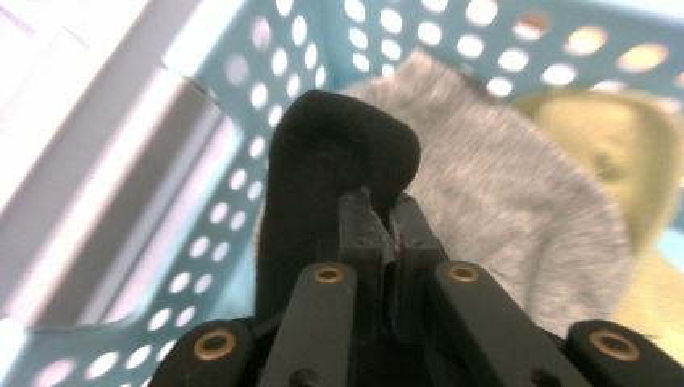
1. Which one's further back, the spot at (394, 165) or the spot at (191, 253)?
the spot at (191, 253)
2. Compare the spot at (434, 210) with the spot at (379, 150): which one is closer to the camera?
the spot at (379, 150)
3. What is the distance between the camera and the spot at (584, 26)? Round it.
roughly 10 centimeters
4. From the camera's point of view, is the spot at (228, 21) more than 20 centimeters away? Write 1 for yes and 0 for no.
0
